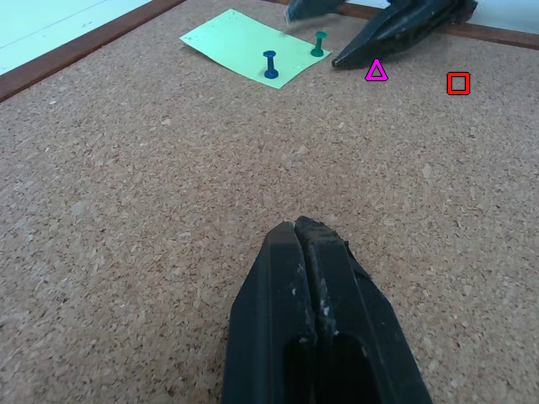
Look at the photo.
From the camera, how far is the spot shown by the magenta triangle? Approximately 7.2 inches.
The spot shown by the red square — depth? Approximately 7.1 inches.
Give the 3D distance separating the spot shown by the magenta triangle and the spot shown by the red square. Approximately 1.8 inches.
